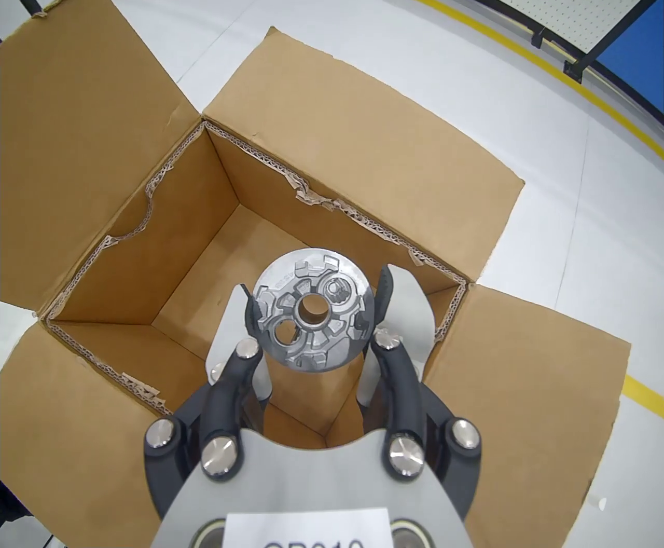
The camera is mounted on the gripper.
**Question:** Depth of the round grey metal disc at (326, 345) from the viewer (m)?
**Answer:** That's 0.110 metres.

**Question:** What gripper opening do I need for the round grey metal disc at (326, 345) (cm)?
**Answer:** 5.0 centimetres wide.

